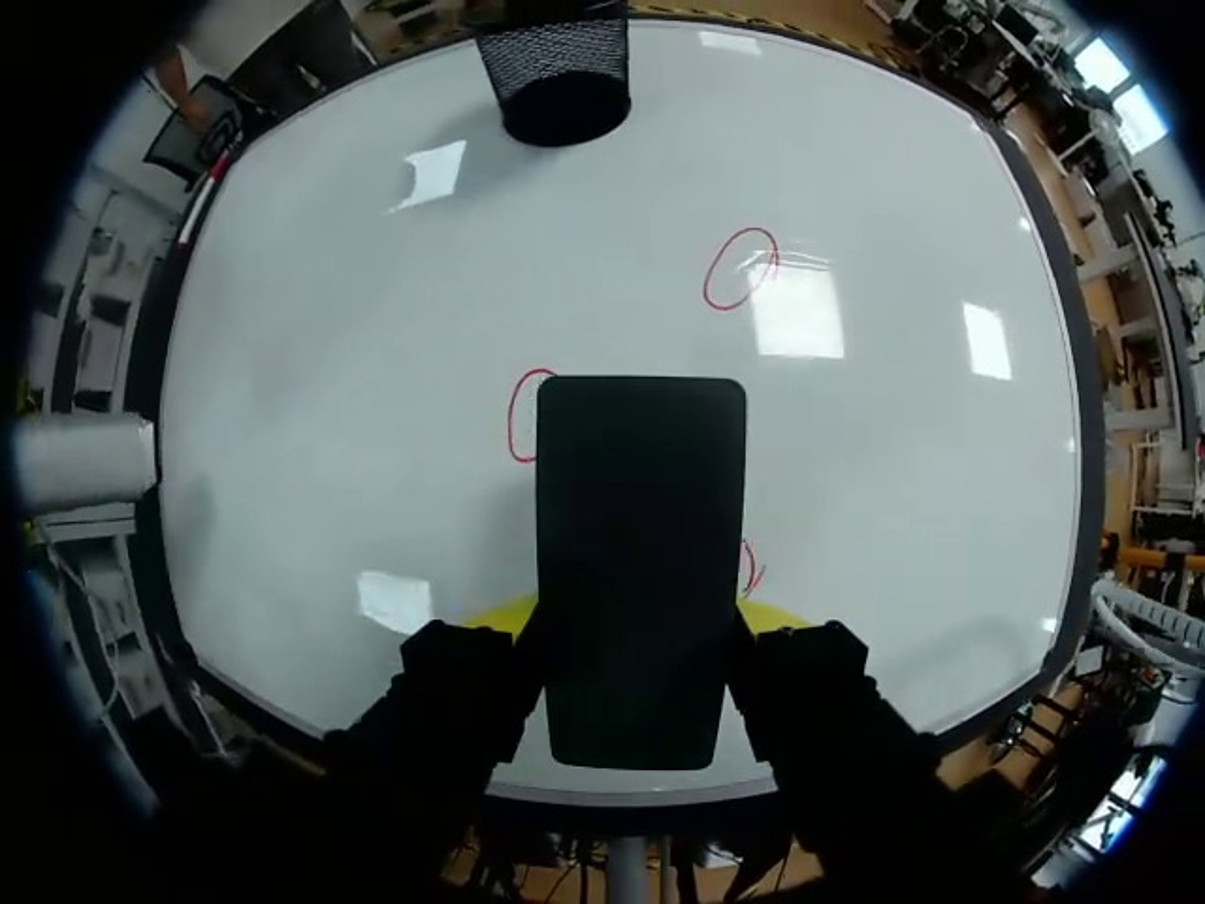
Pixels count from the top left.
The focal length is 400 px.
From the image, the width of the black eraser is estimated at 1.8in.
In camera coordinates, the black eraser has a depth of 3.4in.
